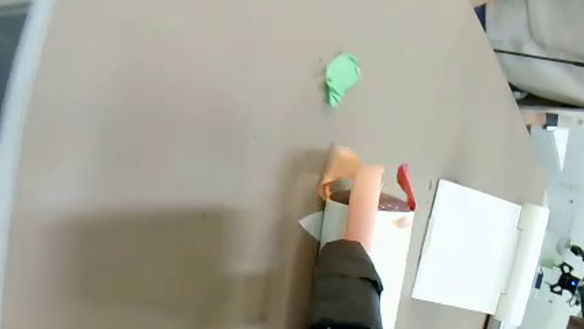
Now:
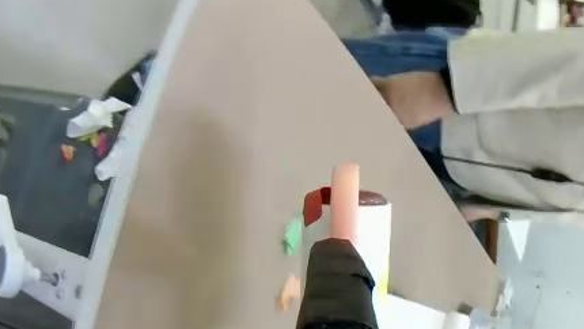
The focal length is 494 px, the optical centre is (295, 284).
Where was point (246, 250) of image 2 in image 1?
[273, 98]
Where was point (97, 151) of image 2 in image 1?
hidden
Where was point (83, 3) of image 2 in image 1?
out of view
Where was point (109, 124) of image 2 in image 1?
hidden
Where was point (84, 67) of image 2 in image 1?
out of view
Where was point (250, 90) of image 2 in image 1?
out of view
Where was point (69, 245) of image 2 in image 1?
hidden
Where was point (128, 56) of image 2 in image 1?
out of view
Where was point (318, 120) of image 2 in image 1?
out of view
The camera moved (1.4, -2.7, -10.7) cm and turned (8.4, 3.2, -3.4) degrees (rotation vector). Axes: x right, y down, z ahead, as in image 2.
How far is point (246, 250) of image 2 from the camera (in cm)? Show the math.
Same point in image 1: (273, 98)
Lens distortion: too large to triangulate
Estimated depth ≈ 31.1 cm
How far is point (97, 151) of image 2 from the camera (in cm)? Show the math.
Same point in image 1: hidden, so can't triangulate
Estimated depth ≈ 71.4 cm
